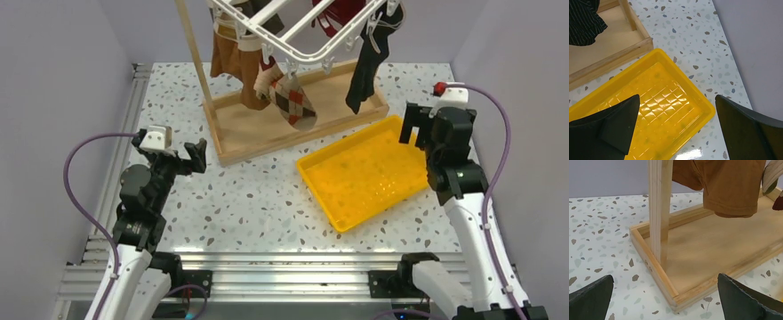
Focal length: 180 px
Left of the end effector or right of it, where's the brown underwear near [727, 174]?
Right

